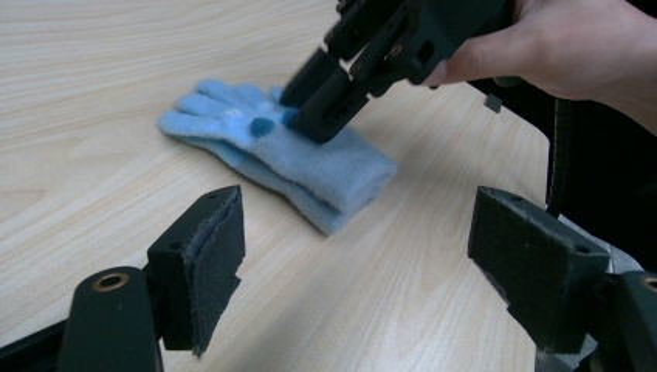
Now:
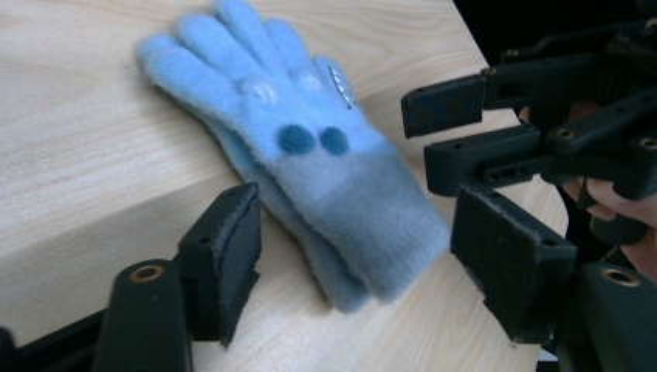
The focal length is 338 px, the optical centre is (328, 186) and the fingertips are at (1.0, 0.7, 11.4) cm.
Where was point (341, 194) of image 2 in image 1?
[302, 152]
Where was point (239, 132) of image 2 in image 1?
[224, 137]
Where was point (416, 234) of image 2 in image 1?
[359, 165]
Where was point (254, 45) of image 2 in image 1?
[224, 97]
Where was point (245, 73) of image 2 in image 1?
[220, 110]
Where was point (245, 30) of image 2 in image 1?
[218, 92]
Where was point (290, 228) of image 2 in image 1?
[276, 192]
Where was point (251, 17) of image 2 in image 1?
[222, 86]
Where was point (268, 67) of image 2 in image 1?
[237, 105]
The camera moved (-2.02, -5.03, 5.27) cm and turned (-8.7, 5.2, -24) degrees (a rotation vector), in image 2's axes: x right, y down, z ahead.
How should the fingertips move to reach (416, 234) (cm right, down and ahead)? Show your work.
Match in image 1: (359, 165)
Lens distortion: small
Without the rotation = (359, 165) rotated by (8.7, -5.2, 24) degrees = (346, 123)
Shift in y = 123 - 234 = -111 px
Pixels from centre = 123 - 186 = -63 px
Depth = (focal length * move down - pixels from centre * move ahead) / shift = (338 * (-5.03) - (-63) * 5.27) / (-111) = (-1700.14 - (-332.01)) / (-111) = -1368.13 / (-111) = 12.3 cm
Right of the camera = (x - centre x) * depth / focal length = (416 - 328) * 12.3 / 338 = 3.2 cm
Down from the camera = (y - centre y) * depth / focal length = (234 - 186) * 12.3 / 338 = 1.7 cm
From the fingertips = (right, down, depth) - fingertips = (3.2, 1.7, 12.3) - (1.0, 0.7, 11.4) = (2.2, 1.0, 0.9) cm
If I closed now, would that point be between the fingertips? maybe
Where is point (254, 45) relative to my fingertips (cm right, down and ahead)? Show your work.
Match in image 1: (224, 97)
Lens distortion: small
Without the rotation = (224, 97) rotated by (8.7, -5.2, 24) degrees = (244, -8)
Shift in y = -8 - 45 = -53 px
Pixels from centre = -8 - 186 = -194 px
Depth = (focal length * move down - pixels from centre * move ahead) / shift = (338 * (-5.03) - (-194) * 5.27) / (-53) = (-1700.14 - (-1022.38)) / (-53) = -677.76 / (-53) = 12.8 cm
Right of the camera = (x - centre x) * depth / focal length = (254 - 328) * 12.8 / 338 = -2.8 cm
Down from the camera = (y - centre y) * depth / focal length = (45 - 186) * 12.8 / 338 = -5.3 cm
From the fingertips = (right, down, depth) - fingertips = (-2.8, -5.3, 12.8) - (1.0, 0.7, 11.4) = (-3.8, -6.0, 1.4) cm
If I closed now, would that point be between the fingertips? no
